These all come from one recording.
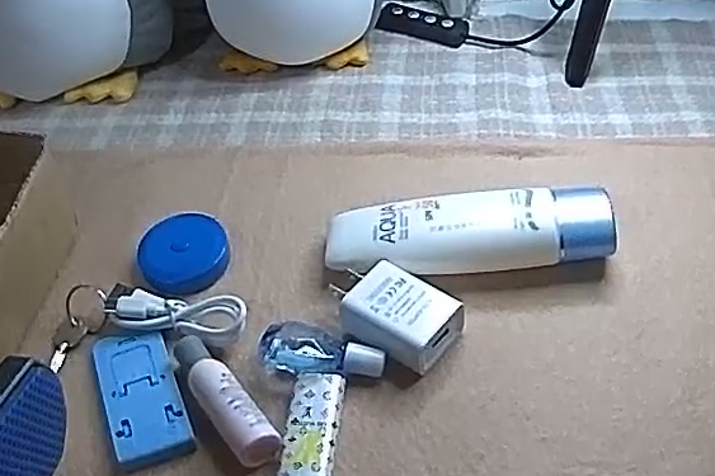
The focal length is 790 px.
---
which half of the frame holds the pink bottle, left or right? left
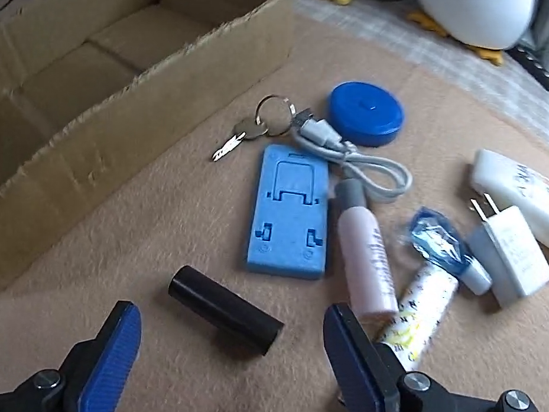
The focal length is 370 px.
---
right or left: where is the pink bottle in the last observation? right
